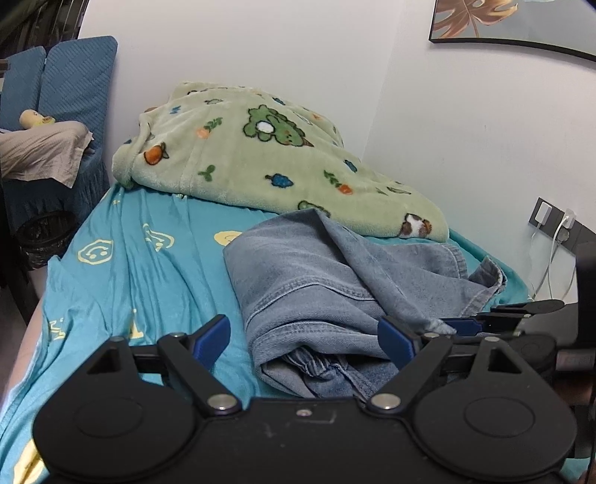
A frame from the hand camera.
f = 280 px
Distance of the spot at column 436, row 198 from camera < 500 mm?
no
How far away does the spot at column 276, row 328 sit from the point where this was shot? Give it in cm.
19.9 cm
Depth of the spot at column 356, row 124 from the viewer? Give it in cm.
123.2 cm
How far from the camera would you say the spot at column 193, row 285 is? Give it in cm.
30.2 cm
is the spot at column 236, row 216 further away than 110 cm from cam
no
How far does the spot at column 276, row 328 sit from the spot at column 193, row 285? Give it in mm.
151 mm
